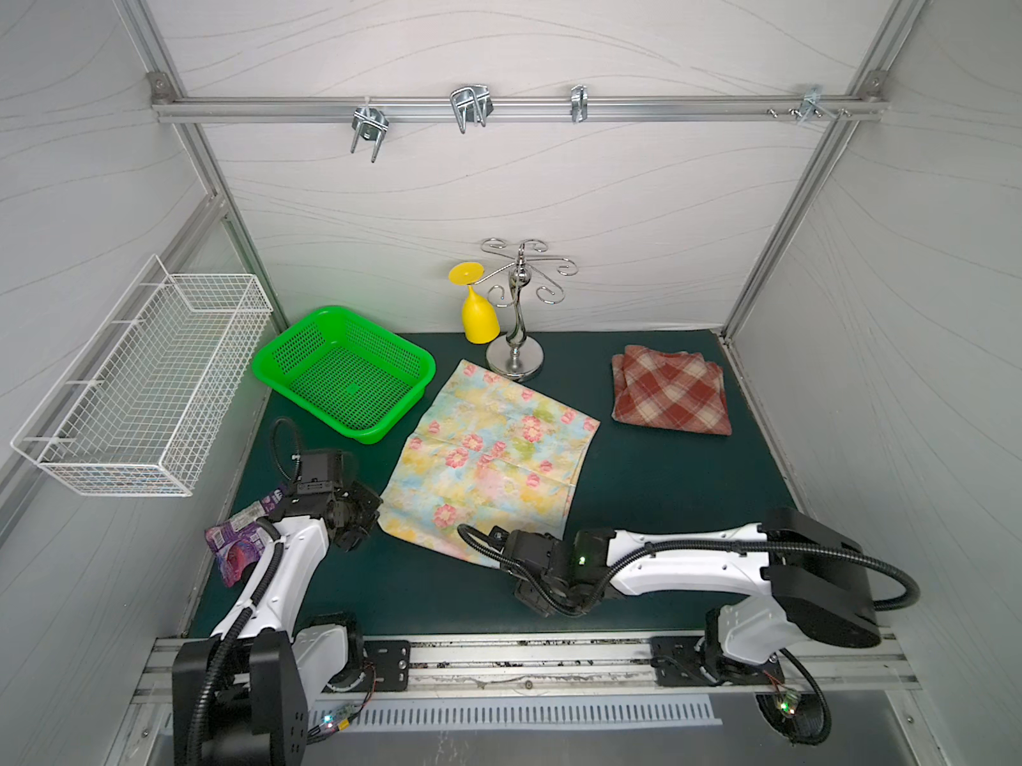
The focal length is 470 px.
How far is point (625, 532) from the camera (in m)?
0.582
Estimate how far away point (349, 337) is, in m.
1.188
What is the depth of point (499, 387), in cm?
112.1
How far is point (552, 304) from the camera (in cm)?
91.1
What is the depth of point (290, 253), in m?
1.072
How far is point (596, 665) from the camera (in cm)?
76.6
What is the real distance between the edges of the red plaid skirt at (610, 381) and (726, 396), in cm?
26.7
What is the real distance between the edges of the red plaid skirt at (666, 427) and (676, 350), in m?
0.213
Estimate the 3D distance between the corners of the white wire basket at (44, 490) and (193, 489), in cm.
16.4
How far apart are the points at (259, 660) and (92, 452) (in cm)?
42.5
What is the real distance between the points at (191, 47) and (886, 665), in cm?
153.3
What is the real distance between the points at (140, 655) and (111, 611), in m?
0.132
